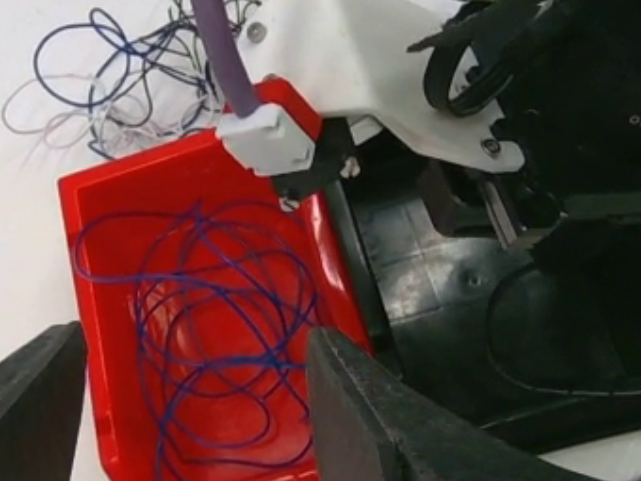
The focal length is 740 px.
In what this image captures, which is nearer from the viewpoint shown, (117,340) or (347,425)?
(347,425)

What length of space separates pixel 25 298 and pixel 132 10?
20.2 centimetres

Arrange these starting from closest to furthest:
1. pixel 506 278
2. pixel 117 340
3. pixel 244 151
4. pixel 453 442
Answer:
pixel 453 442
pixel 244 151
pixel 117 340
pixel 506 278

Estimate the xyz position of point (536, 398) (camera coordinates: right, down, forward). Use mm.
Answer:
(91, 68, 327)

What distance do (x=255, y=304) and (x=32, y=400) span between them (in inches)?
11.46

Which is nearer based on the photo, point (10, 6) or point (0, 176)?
point (0, 176)

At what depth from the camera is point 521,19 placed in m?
0.203

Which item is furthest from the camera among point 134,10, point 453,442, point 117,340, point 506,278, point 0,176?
point 134,10

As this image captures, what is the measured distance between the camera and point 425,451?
0.083 metres

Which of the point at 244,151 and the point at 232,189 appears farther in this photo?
the point at 232,189

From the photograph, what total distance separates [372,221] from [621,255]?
0.125m

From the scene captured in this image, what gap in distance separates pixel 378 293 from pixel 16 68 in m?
0.309

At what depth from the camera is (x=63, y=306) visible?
409mm

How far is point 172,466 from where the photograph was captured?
0.357 metres

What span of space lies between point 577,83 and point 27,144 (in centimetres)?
35.5

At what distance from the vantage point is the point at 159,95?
1.479 feet

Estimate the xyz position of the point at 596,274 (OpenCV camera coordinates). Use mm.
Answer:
(127, 16, 362)

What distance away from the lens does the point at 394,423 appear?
0.303 feet

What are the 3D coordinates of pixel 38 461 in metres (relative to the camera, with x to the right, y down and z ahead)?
(-0.042, 0.033, 0.105)

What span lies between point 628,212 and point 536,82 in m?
0.046

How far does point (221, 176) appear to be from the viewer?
0.371m

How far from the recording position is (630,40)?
7.40 inches

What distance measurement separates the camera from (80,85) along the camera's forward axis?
462mm
